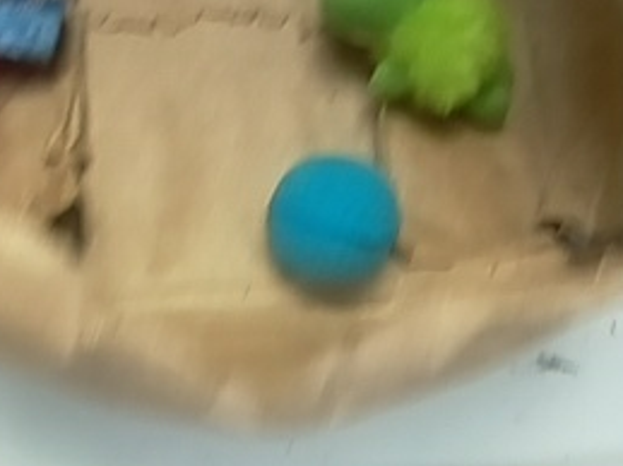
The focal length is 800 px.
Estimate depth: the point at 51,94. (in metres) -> Maybe 0.260 metres.
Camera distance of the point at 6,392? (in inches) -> Close to 9.8 inches.
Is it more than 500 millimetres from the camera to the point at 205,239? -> No
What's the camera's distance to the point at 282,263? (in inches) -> Depth: 9.9 inches.
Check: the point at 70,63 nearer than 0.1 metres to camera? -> No
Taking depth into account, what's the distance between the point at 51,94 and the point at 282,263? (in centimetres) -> Somewhere around 9.6 centimetres.
